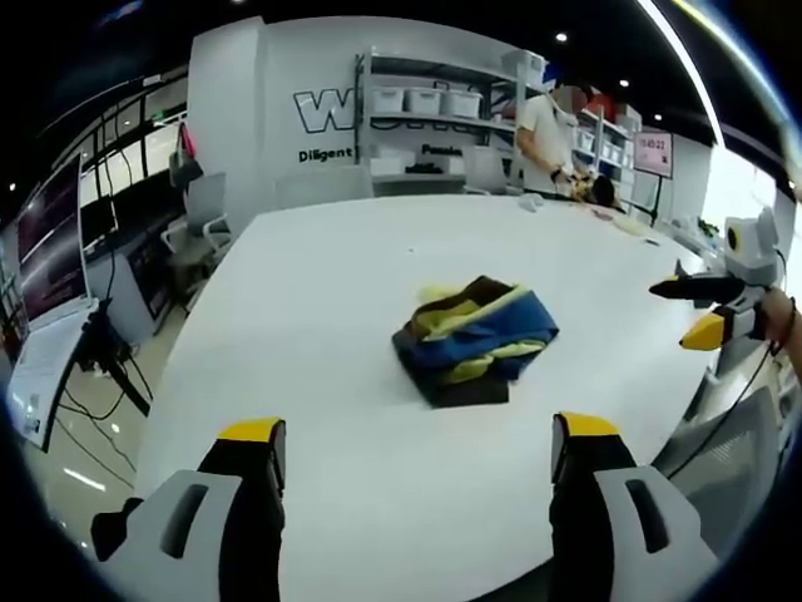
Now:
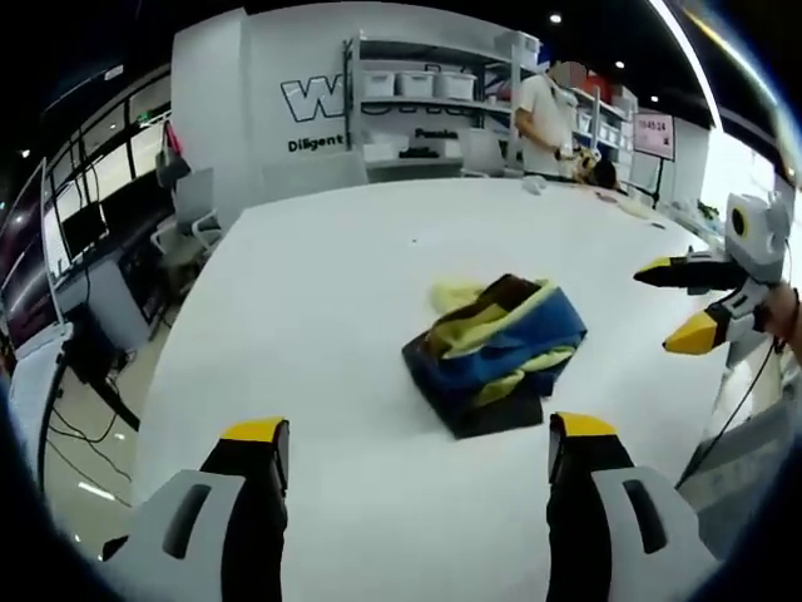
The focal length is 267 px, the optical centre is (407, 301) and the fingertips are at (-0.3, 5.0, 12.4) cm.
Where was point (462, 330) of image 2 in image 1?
[440, 319]
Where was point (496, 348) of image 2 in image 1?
[466, 333]
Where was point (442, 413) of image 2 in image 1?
[421, 385]
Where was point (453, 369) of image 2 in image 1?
[430, 349]
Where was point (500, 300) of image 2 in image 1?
[475, 297]
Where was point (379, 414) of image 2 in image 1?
[368, 393]
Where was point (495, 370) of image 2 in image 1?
[466, 353]
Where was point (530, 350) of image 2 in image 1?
[499, 339]
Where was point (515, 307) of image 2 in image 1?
[488, 303]
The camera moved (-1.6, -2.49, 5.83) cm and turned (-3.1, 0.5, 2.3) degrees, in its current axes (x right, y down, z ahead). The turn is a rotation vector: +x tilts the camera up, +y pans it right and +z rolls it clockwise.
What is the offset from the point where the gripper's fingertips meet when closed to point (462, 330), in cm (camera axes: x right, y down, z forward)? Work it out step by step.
Match in image 1: (440, 319)
Lens distortion: small
With the camera's turn undone = (440, 319) rotated by (3.1, -0.5, -2.3) degrees = (438, 303)
Disparity in y = 303 - 330 = -27 px
Pixels from centre = 303 - 301 = 2 px
Depth = (focal length * move down - pixels from centre * move ahead) / disparity = (267 * (-2.49) - 2 * 5.83) / (-27) = (-664.83 - 11.66) / (-27) = -676.49 / (-27) = 25.1 cm
Right of the camera = (x - centre x) * depth / focal length = (462 - 407) * 25.1 / 267 = 5.2 cm
Down from the camera = (y - centre y) * depth / focal length = (330 - 301) * 25.1 / 267 = 2.7 cm
Offset = (right, down, depth) - fingertips = (5.2, 2.7, 25.1) - (-0.3, 5.0, 12.4) = (5.5, -2.3, 12.7) cm
Would the fingertips close on that exact spot? no
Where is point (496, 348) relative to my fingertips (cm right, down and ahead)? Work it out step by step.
Match in image 1: (466, 333)
Lens distortion: small
With the camera's turn undone = (466, 333) rotated by (3.1, -0.5, -2.3) degrees = (464, 316)
Disparity in x = 464 - 496 = -32 px
Pixels from centre = 464 - 407 = 57 px
Depth = (focal length * move right - pixels from centre * move ahead) / disparity = (267 * (-1.6) - 57 * 5.83) / (-32) = (-427.2 - 332.31) / (-32) = -759.51 / (-32) = 23.7 cm
Right of the camera: about 8.4 cm
Down from the camera: about 4.4 cm
Offset = (right, down, depth) - fingertips = (8.4, 4.4, 23.7) - (-0.3, 5.0, 12.4) = (8.7, -0.6, 11.3) cm
Would the fingertips close on that exact spot? no
